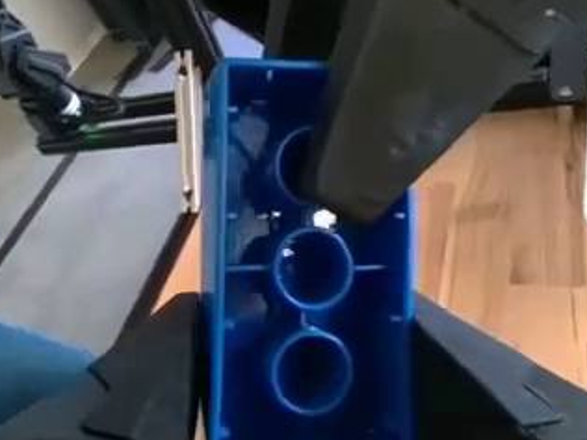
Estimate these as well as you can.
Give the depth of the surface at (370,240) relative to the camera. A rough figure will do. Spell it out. Ten centimetres.
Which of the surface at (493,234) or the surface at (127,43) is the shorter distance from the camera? The surface at (493,234).
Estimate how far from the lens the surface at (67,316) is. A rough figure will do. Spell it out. One hundred seventy-six centimetres.
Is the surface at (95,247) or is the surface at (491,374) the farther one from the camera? The surface at (95,247).
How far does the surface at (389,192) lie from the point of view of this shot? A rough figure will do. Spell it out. Nine centimetres.
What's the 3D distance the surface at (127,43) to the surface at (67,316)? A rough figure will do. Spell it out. One hundred eighty-one centimetres.
